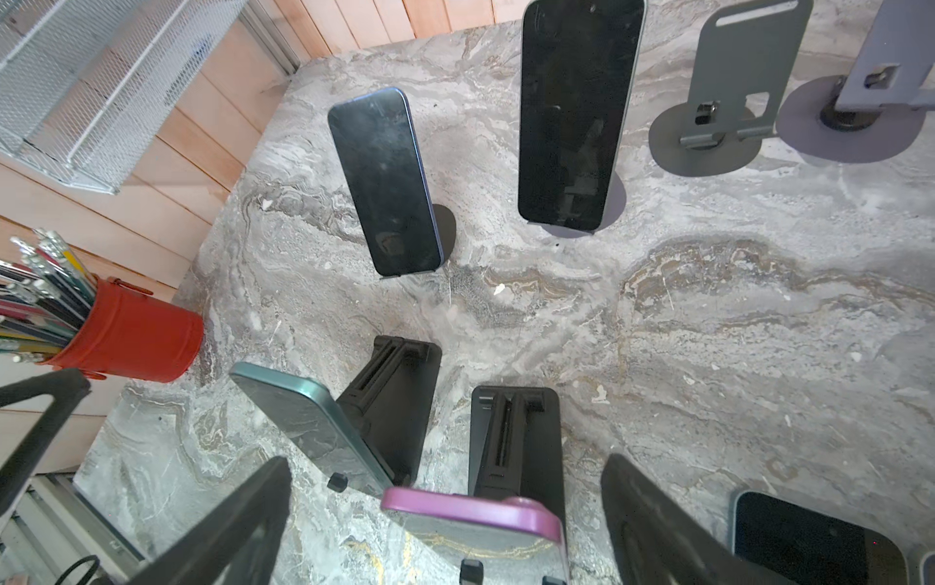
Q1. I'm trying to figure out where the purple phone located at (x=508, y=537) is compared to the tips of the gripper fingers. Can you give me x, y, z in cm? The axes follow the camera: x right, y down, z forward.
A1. [2.2, 3.6, 2.7]

